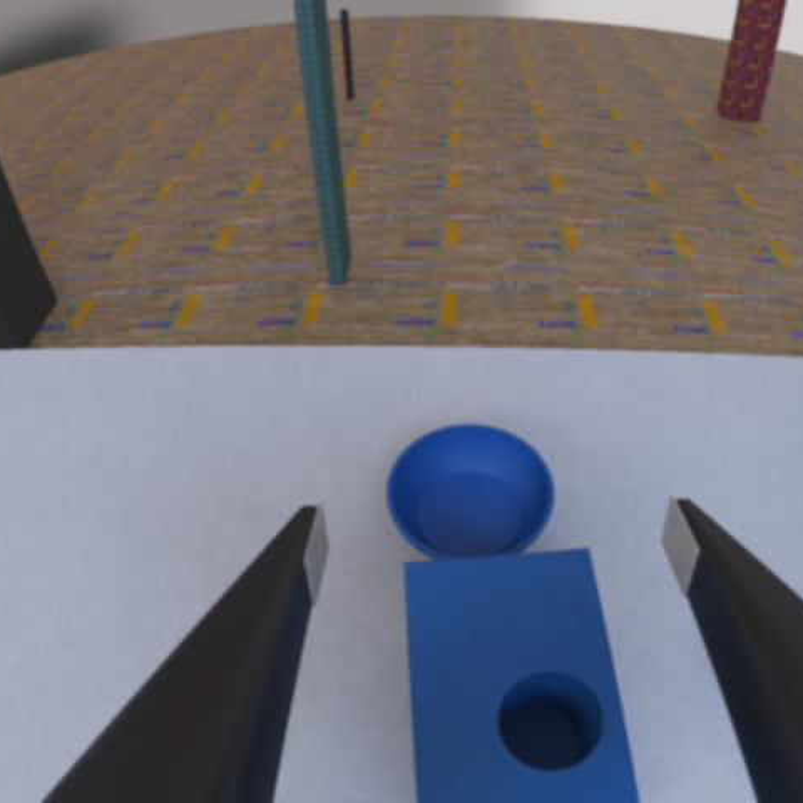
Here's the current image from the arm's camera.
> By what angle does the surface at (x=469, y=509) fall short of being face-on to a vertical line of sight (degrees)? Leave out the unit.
0
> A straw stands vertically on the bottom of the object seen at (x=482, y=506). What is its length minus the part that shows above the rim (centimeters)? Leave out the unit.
1.8
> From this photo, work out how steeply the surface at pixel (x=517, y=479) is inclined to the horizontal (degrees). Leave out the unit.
52
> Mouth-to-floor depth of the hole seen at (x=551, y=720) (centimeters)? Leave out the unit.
3.4
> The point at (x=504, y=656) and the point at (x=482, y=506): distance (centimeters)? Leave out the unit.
10.9
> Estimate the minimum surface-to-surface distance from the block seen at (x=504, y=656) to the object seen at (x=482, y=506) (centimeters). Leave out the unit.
2.2
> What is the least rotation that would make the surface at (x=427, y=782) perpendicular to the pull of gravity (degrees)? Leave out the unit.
0
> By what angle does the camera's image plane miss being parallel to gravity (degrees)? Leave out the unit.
47
